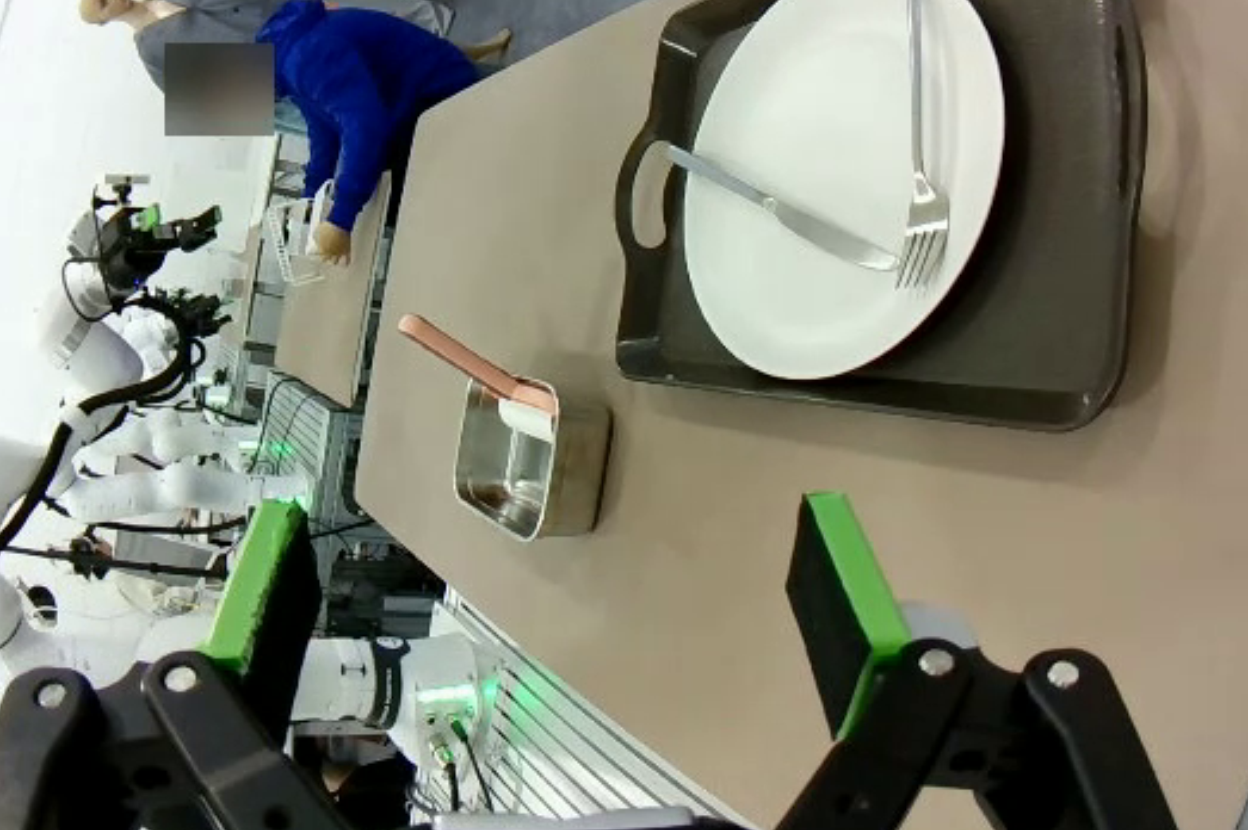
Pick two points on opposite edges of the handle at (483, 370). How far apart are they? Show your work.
Real span: about 14.1 cm
Edge pixels: (399, 320), (553, 412)
Span in pixels = sqrt((553 - 399)^2 + (412 - 320)^2) = 179 px
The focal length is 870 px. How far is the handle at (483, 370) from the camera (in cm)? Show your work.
Distance = focal length * real span / span in pixels = 870 * 14.1 / 179 = 68.5 cm
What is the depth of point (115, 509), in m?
1.895
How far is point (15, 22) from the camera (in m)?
4.001
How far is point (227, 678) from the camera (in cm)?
9.8
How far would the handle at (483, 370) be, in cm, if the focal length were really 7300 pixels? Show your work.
Distance = focal length * real span / span in pixels = 7300 * 14.1 / 179 = 575.0 cm
